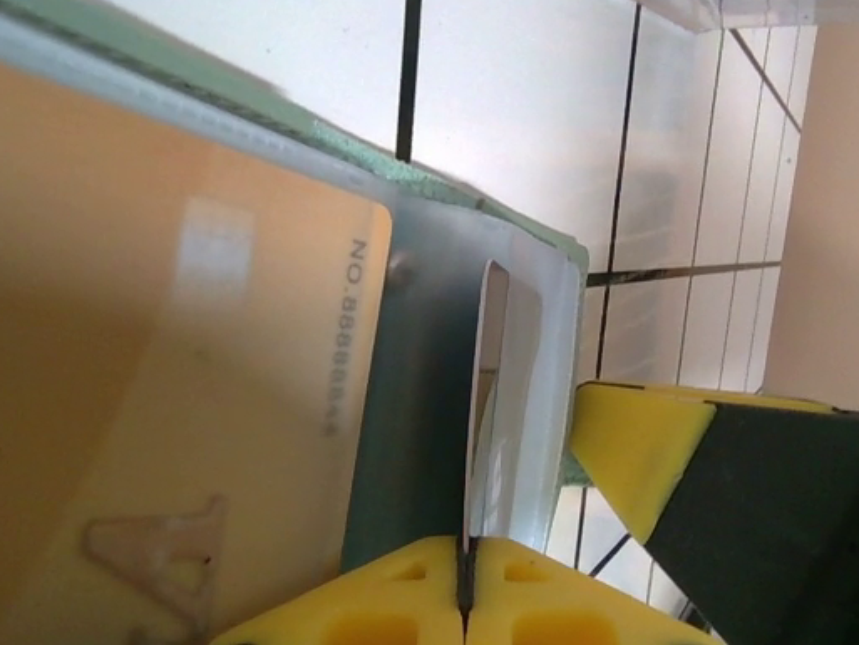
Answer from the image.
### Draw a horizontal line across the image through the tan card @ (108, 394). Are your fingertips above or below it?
below

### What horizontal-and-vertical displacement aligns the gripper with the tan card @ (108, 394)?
left: 0.033 m / up: 0.040 m

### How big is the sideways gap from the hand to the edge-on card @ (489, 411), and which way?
right: 0.005 m

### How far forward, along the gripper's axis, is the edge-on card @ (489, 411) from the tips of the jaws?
0.032 m

